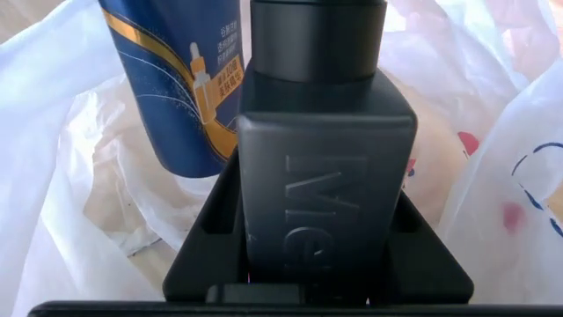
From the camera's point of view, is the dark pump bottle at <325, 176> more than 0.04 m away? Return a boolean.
True

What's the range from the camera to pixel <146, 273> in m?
0.145

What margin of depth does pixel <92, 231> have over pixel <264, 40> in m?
0.082

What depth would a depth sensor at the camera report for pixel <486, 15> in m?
0.126

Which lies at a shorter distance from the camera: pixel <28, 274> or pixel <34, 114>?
pixel <28, 274>

